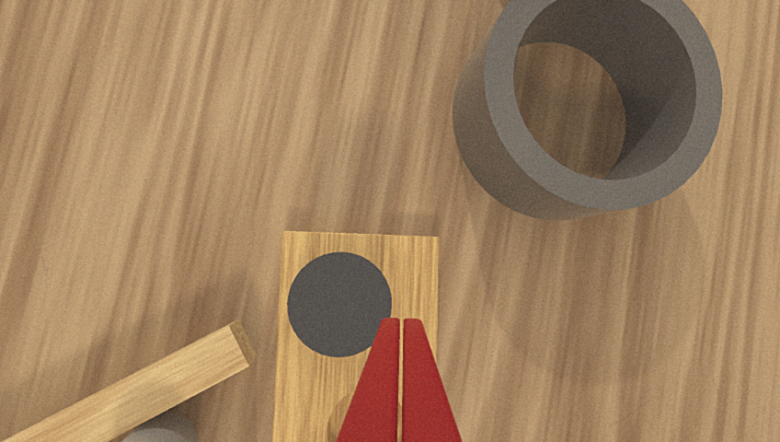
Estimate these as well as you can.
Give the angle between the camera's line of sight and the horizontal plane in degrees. 81°
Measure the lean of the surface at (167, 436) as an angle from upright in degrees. 0°
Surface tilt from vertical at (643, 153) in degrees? 0°
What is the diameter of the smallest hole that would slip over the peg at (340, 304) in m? 0.034 m
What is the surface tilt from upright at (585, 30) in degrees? 0°
